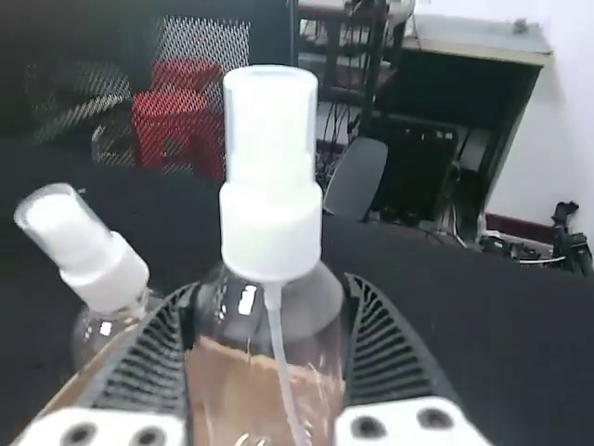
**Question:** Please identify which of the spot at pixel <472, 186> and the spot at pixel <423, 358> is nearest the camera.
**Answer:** spot at pixel <423, 358>

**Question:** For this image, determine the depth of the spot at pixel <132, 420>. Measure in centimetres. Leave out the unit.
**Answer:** 8

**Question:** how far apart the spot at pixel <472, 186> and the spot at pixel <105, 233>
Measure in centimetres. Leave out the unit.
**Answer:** 172

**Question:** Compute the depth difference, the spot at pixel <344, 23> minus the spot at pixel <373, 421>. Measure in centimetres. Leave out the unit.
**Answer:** 100

